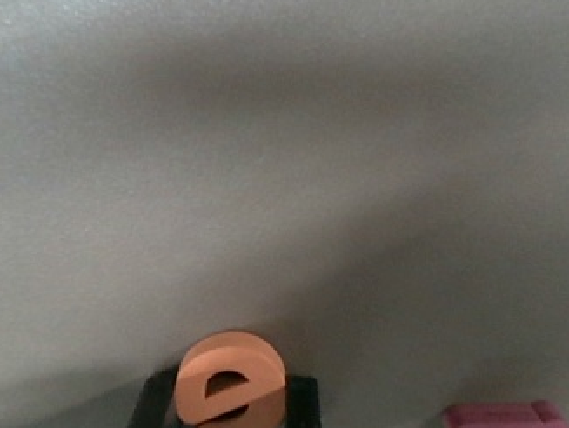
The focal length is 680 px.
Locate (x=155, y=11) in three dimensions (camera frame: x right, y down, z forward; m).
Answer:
(-0.026, -0.041, 0.134)

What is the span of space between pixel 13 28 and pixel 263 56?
0.169ft

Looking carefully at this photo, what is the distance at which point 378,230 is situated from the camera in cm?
15.1

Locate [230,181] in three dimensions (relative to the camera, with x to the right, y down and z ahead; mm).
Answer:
(-12, -7, 146)

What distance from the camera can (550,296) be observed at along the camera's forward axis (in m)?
0.16

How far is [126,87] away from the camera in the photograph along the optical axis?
13.9cm

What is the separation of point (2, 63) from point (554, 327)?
0.447 ft

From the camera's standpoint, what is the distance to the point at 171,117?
14.1 centimetres

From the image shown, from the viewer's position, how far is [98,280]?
5.92 inches

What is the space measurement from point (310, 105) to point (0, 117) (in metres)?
0.07

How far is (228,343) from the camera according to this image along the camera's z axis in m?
0.15

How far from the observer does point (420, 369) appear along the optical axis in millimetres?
161

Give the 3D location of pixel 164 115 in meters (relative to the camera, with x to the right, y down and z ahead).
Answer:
(-0.025, -0.021, 0.141)

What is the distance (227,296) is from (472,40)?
0.08m

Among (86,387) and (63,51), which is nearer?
(63,51)

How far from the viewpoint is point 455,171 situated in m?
0.15

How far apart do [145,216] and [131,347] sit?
3.1 cm

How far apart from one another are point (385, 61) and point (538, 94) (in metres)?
0.03

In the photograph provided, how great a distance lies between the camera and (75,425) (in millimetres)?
160
